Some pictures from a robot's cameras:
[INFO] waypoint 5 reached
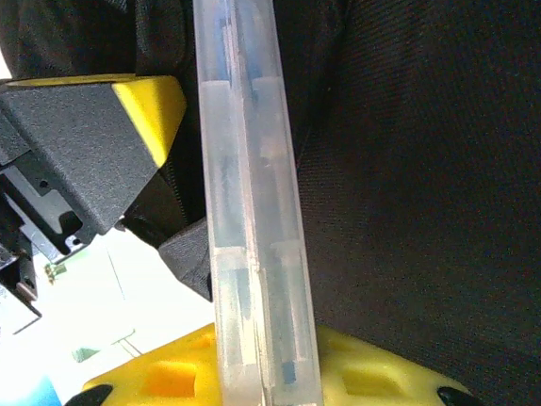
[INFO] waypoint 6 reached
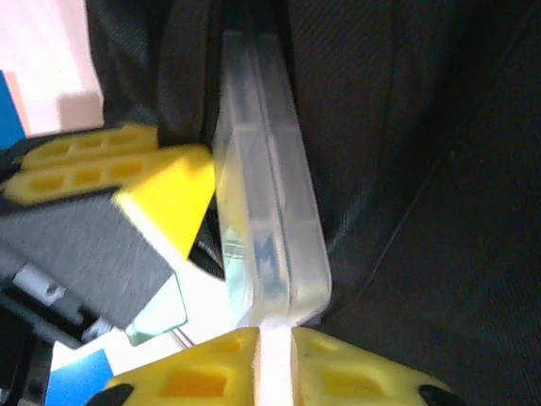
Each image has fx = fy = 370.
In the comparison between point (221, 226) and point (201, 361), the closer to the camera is point (201, 361).
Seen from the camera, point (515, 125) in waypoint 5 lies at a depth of 11 centimeters.
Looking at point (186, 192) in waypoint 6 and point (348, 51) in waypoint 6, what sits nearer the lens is point (348, 51) in waypoint 6.
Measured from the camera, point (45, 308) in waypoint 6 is 12 centimeters away.
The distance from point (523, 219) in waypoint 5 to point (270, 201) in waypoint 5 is 10 centimeters.
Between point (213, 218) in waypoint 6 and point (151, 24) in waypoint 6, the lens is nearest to point (151, 24) in waypoint 6.
